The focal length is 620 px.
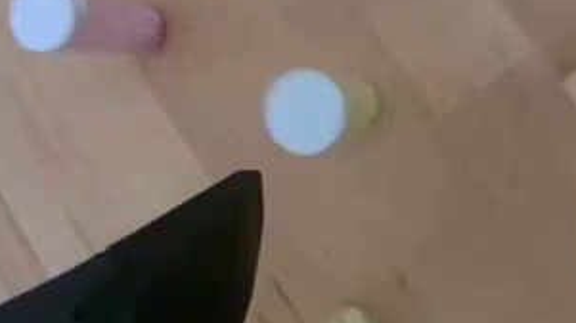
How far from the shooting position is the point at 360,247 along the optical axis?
0.26 m

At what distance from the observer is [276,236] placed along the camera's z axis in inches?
10.52

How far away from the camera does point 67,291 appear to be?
69mm

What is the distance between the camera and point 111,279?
2.79 inches

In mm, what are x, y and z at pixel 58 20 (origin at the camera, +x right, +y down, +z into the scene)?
(-77, -49, 220)

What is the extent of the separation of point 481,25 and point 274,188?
10.8 centimetres

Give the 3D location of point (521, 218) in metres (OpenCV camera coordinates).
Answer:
(0.089, 0.022, 0.230)

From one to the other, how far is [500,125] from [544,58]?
0.03m

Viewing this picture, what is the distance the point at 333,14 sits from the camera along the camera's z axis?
0.810 feet

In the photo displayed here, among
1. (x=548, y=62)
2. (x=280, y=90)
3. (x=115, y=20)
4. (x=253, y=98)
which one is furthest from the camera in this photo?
(x=253, y=98)

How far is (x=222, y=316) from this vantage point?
89 millimetres

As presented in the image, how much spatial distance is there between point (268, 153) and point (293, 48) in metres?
0.04

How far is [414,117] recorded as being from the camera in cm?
24.1

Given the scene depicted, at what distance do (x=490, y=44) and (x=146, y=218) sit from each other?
166mm

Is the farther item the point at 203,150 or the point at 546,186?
the point at 203,150

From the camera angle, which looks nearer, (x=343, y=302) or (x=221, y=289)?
(x=221, y=289)

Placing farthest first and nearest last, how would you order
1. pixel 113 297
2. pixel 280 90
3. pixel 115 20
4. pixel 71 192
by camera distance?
pixel 71 192 > pixel 115 20 > pixel 280 90 > pixel 113 297

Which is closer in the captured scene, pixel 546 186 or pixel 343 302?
pixel 546 186

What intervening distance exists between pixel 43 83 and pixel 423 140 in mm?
177

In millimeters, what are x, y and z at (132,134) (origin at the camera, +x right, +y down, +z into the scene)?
(-67, -13, 286)

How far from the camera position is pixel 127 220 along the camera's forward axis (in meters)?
0.29

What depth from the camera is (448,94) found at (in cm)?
23.5

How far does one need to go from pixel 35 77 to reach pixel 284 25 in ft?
0.41
